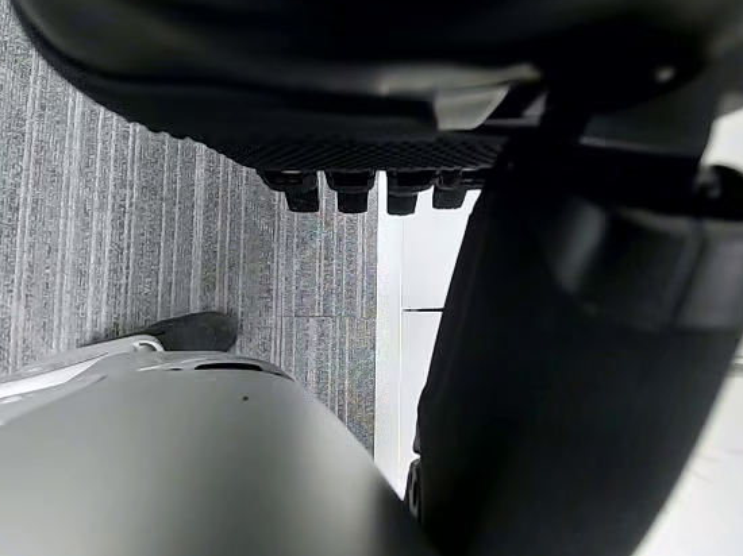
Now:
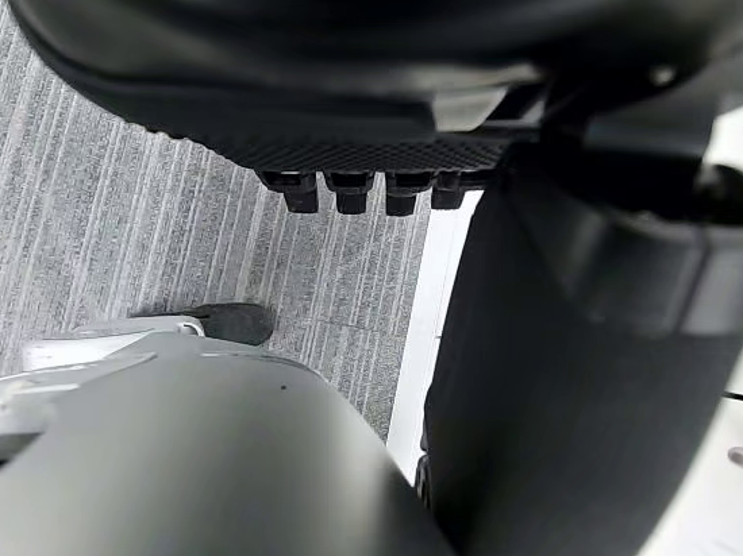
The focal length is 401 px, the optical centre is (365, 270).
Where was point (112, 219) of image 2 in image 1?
[41, 249]
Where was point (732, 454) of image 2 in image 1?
hidden
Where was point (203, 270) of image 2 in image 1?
[150, 286]
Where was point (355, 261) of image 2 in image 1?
[311, 249]
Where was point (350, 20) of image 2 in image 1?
on the gripper
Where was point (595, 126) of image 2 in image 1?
on the gripper
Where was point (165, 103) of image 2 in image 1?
on the gripper
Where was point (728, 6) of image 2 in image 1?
on the gripper
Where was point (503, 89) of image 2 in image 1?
on the gripper
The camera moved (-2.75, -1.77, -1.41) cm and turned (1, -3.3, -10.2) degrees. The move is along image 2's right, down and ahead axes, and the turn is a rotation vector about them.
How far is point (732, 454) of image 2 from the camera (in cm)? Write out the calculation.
Match in image 1: hidden, so can't triangulate
Depth by eye ~ 21.9 cm
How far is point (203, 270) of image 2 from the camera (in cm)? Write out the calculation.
Match in image 1: (150, 286)
Lens distortion: small
Without the rotation = (150, 286) rotated by (-1, 3.3, 10.2) degrees = (179, 257)
Parallax in x = 179 - 203 = -24 px
Pixels from centre = 179 - 365 = -186 px
Depth = (focal length * move right - pixels from centre * move ahead) / parallax = (401 * (-2.75) - (-186) * (-1.41)) / (-24) = (-1102.75 - 262.26) / (-24) = -1365.01 / (-24) = 56.9 cm
